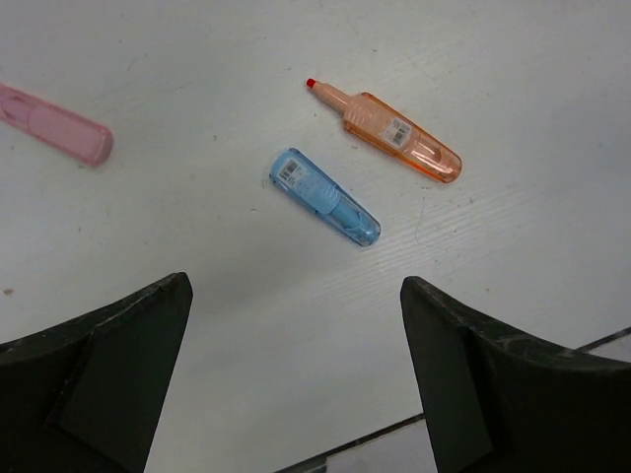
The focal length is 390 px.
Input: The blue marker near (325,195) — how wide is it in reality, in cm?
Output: It measures about 2.4 centimetres.
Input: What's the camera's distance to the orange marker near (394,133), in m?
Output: Roughly 0.249 metres from the viewpoint.
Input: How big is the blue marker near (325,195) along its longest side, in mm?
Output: About 85 millimetres, I think.
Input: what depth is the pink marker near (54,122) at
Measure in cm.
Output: I'd estimate 24.9 centimetres.
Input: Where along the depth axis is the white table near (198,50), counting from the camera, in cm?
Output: About 25.4 centimetres from the camera.
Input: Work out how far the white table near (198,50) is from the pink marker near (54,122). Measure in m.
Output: That's roughly 0.105 metres.
